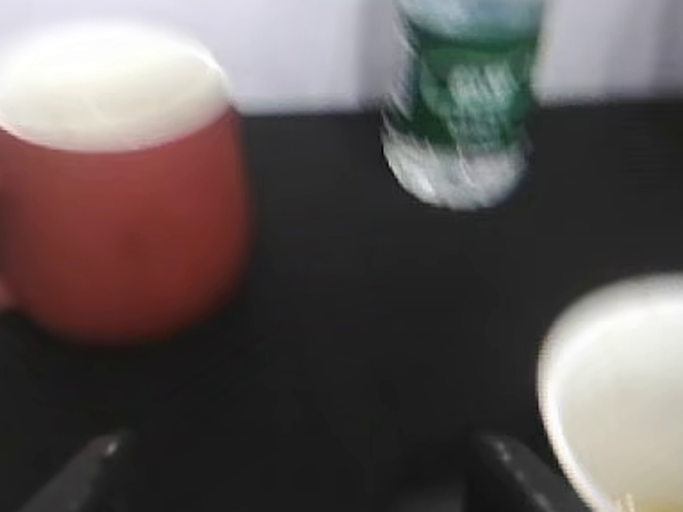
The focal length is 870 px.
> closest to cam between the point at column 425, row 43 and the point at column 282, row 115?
point at column 425, row 43
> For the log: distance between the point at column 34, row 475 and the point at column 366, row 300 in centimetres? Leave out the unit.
12.0
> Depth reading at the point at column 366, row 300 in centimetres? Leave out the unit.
29.6
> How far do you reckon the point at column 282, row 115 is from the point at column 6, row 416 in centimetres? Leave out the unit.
20.1
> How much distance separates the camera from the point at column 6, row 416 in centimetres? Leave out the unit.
24.7
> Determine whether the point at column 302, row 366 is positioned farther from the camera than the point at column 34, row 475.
yes
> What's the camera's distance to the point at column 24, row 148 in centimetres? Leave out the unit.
24.4
